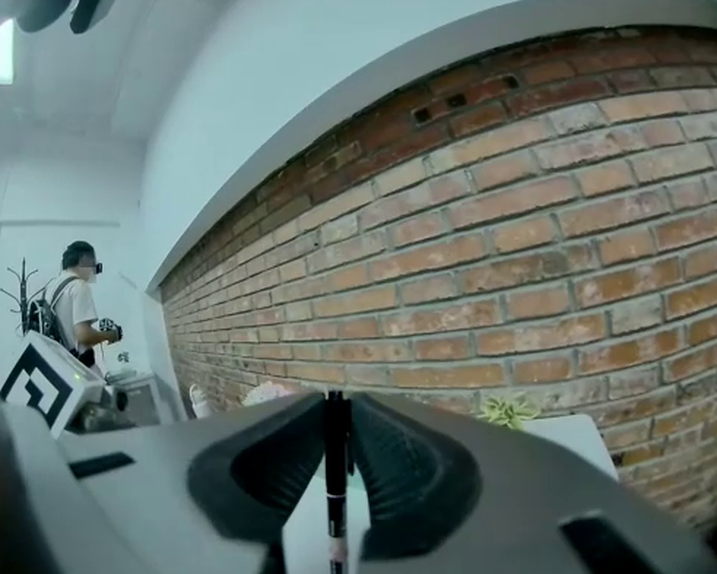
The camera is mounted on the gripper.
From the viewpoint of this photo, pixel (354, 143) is 47 centimetres away.
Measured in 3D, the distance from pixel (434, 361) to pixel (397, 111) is 54 centimetres.
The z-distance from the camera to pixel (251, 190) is 63 centimetres.
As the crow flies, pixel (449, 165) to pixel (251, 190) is 58 centimetres.
